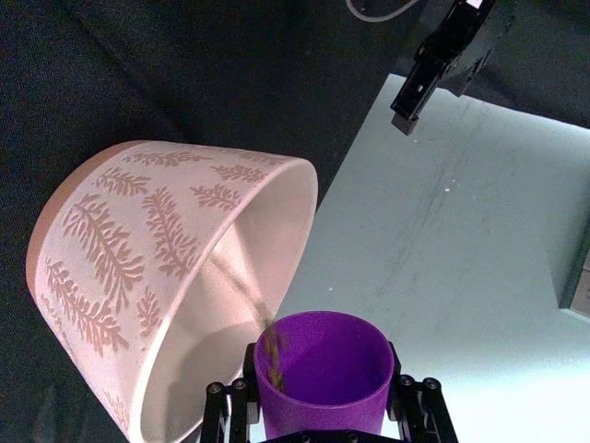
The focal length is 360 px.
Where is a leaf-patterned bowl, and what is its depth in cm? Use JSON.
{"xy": [120, 232], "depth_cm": 11.8}
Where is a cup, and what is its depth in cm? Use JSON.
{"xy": [323, 369], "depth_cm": 16.5}
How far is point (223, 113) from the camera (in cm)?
22.1
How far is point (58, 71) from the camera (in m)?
0.123
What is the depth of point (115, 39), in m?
0.136
